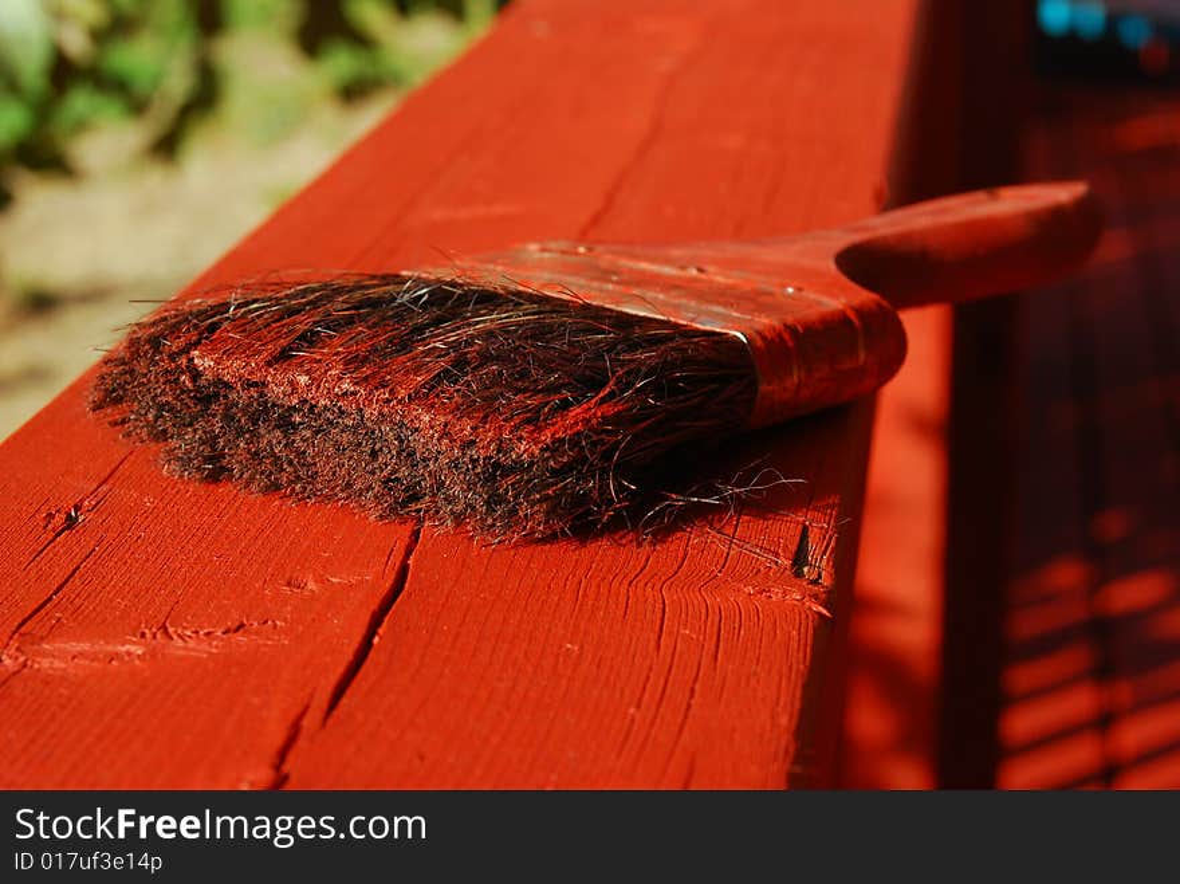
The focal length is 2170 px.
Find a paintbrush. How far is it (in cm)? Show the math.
Position in the image: (558, 360)
Opposite edges: (107, 416), (1089, 247)
Span in pixels = √((1089 − 107)² + (416 − 247)²) = 996 px
Physical span ≈ 18.6 cm
Distance from the camera = focal length × physical span / span in pixels = 2170 × 18.6 / 996 = 40.5 cm
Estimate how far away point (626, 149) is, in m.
0.591
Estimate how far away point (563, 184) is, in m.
0.562
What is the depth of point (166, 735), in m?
0.338
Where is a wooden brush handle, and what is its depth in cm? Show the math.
Position in the image: (972, 243)
Opposite edges: (838, 267), (1101, 219)
Span in pixels = √((1101 − 838)² + (267 − 219)²) = 267 px
Physical span ≈ 6.1 cm
Distance from the camera = focal length × physical span / span in pixels = 2170 × 6.1 / 267 = 49.6 cm
